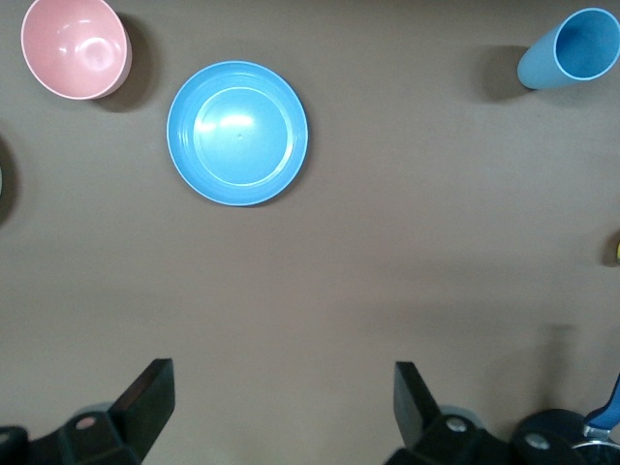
[INFO] sideways and up-down gripper shift to the blue plate at 237,125: left: 9 centimeters and up: 17 centimeters
[INFO] fingers to the blue plate at 237,125 forward along the gripper's axis: 40 centimeters
